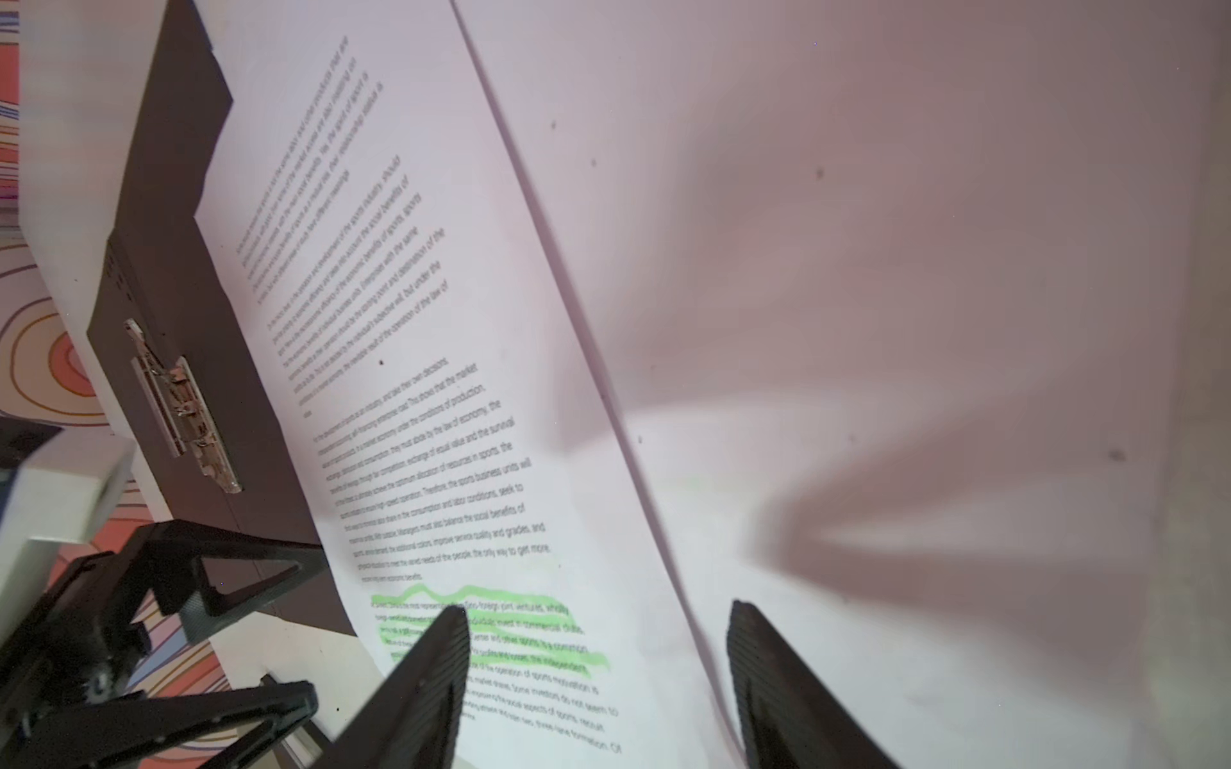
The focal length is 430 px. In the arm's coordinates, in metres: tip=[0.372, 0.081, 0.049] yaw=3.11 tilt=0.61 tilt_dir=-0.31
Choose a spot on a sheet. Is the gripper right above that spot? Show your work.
Sheet: pixel (365, 222)
Going straight down, the gripper lands at: (657, 540)
Error right in the picture ≈ -0.114 m
Error up in the picture ≈ 0.080 m
Picture right, in the arm's axes = (cos(yaw), sin(yaw)) = (cos(3.11), sin(3.11)) = (-1.000, 0.032)
Picture up, in the arm's axes = (-sin(yaw), cos(yaw)) = (-0.032, -1.000)
Move = error right * picture right + error up * picture up = -0.114 * (-1.000, 0.032) + 0.080 * (-0.032, -1.000) = (0.111, -0.084) m
New position = tip + move = (0.372, 0.081) + (0.111, -0.084) = (0.483, -0.003) m
Distance to move = sqrt(0.111^2 + (-0.084)^2) = 0.139 m
Lined up (within 0.02 m)? 0.139 >= 0.02, so no
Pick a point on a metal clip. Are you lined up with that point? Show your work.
Metal clip: pixel (173, 393)
Going straight down, the gripper lands at: (657, 540)
Error right in the picture ≈ -0.397 m
Error up in the picture ≈ -0.031 m, after correcting for the viewing angle (in raw pixels, the point is above the landing spot)
Picture right, in the arm's axes = (cos(yaw), sin(yaw)) = (cos(3.11), sin(3.11)) = (-1.000, 0.032)
Picture up, in the arm's axes = (-sin(yaw), cos(yaw)) = (-0.032, -1.000)
Move = error right * picture right + error up * picture up = -0.397 * (-1.000, 0.032) + (-0.031) * (-0.032, -1.000) = (0.398, 0.018) m
New position = tip + move = (0.372, 0.081) + (0.398, 0.018) = (0.770, 0.099) m
Distance to move = sqrt(0.398^2 + 0.018^2) = 0.398 m
Lined up (within 0.02 m)? 0.398 >= 0.02, so no
